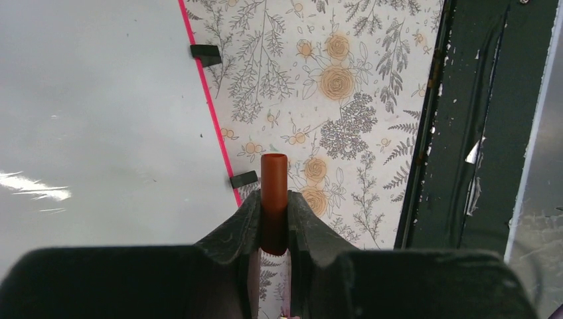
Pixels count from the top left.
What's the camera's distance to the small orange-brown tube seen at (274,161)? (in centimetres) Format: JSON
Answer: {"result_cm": 11.1}
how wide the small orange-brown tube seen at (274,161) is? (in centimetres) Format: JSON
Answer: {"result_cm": 1.0}
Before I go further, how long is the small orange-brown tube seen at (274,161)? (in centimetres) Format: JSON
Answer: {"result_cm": 4.2}
